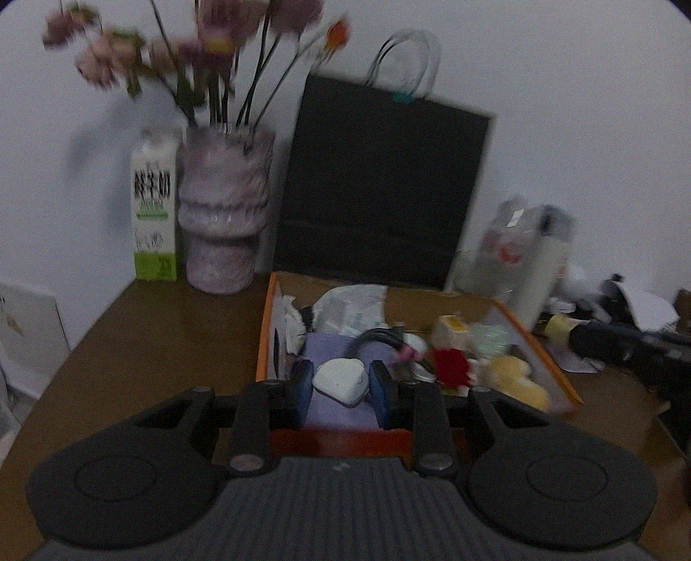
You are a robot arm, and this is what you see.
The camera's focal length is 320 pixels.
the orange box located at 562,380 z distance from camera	0.29 meters
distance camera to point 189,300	0.42 meters
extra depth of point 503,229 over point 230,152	0.16 meters
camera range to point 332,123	0.36 meters
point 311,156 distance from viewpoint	0.37 meters
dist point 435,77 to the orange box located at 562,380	0.46 meters
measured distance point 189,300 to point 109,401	0.20 meters
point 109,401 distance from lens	0.24 meters
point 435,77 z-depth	0.41 meters
